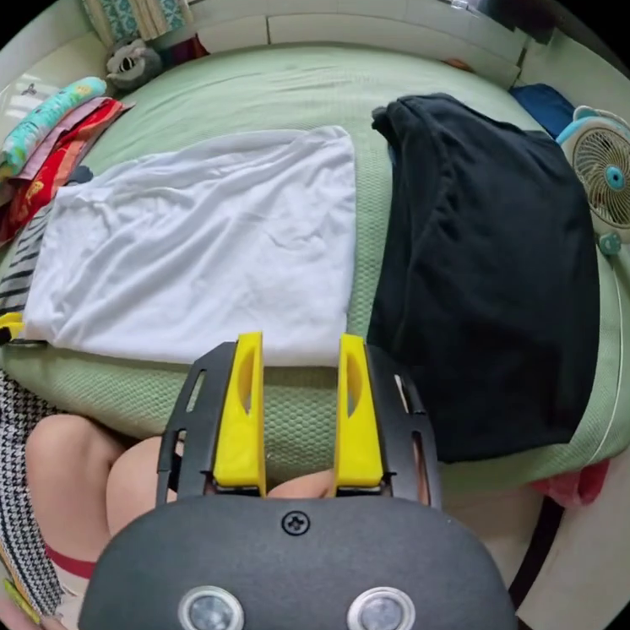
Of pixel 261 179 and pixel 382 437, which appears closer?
pixel 382 437

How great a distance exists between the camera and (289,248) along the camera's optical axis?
255mm

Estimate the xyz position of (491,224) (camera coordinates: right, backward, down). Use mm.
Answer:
(117, -129, -64)

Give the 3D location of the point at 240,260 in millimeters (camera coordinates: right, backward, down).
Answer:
(-83, -255, -62)

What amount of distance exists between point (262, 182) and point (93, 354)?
32.5cm

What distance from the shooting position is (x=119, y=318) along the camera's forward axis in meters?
0.238

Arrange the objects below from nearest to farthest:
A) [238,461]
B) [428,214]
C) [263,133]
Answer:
[238,461] < [428,214] < [263,133]

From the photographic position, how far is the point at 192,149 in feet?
1.090

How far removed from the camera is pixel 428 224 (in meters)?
0.133

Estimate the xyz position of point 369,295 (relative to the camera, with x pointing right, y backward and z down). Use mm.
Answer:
(54, -234, -20)

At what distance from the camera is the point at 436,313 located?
0.381ft

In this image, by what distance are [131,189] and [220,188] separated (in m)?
0.194

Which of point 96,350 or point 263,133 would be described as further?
point 263,133

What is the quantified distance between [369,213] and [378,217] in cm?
1.2

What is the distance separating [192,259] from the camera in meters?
0.259

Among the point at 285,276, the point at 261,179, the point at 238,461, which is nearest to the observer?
the point at 238,461

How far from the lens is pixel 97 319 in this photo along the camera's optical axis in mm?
238

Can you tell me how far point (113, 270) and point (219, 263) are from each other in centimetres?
17.6

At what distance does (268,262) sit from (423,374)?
19.6 cm

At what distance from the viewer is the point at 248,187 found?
291 mm

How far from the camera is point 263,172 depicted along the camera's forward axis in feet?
0.981

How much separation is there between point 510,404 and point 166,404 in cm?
29.7

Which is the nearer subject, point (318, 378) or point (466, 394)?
point (466, 394)
